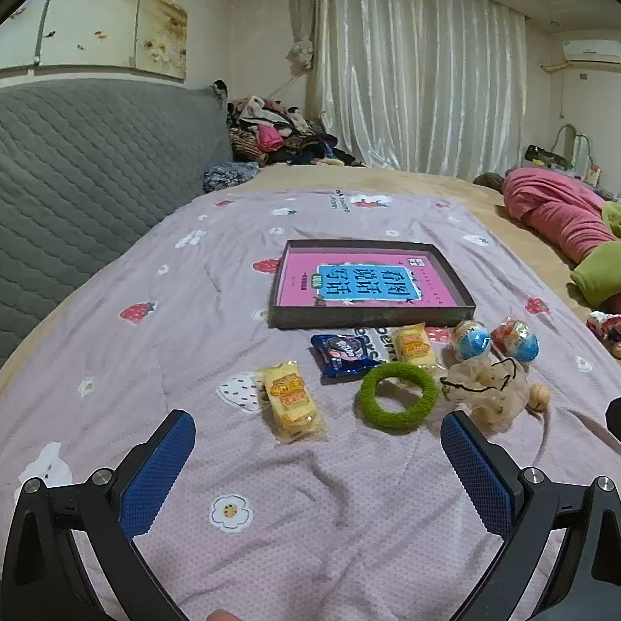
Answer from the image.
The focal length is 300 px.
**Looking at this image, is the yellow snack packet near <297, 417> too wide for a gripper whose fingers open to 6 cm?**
No.

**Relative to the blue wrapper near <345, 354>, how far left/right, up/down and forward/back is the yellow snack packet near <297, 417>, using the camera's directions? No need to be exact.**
5 cm left, 5 cm down, 7 cm back.

